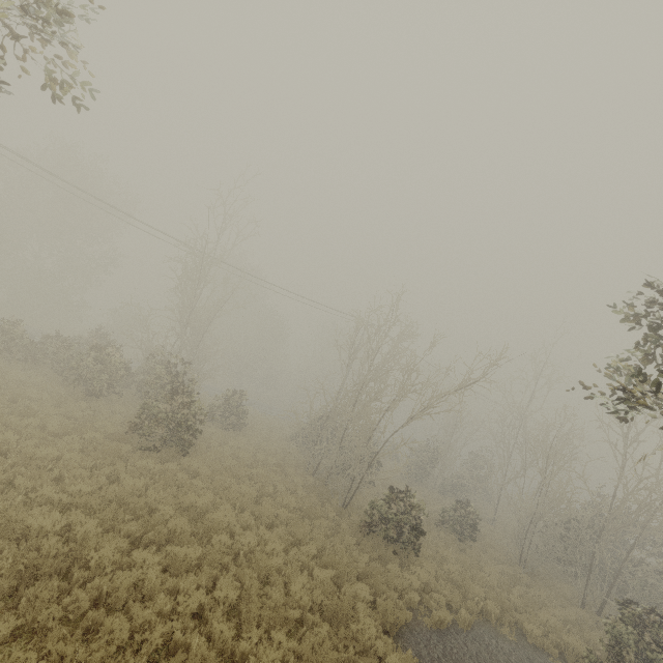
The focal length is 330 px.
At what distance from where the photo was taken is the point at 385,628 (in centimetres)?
862

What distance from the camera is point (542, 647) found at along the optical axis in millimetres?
11062

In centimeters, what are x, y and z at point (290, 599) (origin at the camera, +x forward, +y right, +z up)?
(804, -99, -649)

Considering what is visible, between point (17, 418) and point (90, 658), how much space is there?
1009cm

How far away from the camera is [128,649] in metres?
5.72

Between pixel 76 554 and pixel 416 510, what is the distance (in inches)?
422

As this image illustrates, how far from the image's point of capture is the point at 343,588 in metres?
9.41

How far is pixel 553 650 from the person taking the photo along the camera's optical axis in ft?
35.5

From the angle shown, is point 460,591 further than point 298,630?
Yes

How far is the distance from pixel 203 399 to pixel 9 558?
2299 cm

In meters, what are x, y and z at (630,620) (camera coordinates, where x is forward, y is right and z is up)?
(10.41, 9.39, -9.06)

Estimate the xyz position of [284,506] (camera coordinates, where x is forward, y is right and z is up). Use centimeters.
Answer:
(1334, -190, -703)

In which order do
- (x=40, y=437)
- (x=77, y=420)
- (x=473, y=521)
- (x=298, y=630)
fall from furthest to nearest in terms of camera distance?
1. (x=473, y=521)
2. (x=77, y=420)
3. (x=40, y=437)
4. (x=298, y=630)

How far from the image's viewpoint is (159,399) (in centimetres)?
1633

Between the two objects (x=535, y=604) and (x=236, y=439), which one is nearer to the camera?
(x=535, y=604)

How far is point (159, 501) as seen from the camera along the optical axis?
9.84 metres

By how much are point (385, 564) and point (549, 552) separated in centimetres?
1123

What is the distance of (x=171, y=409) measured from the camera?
1456cm

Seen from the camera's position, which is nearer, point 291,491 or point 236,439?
point 291,491

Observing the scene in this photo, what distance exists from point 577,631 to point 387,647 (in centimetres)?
1074

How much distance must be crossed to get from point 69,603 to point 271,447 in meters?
15.6

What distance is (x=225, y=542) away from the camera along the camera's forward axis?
29.8 ft

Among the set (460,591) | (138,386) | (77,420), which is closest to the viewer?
(460,591)
